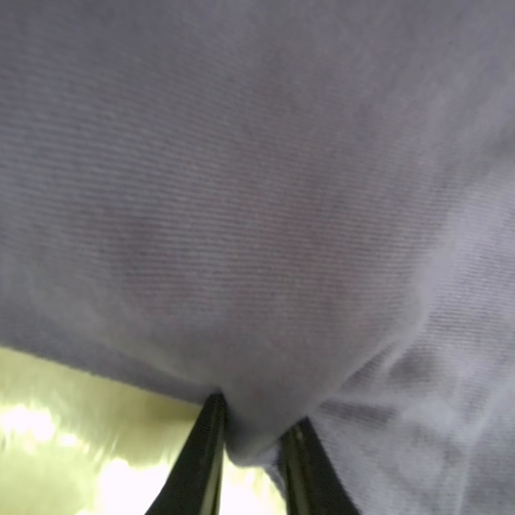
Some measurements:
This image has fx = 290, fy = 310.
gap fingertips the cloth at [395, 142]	9.1 cm
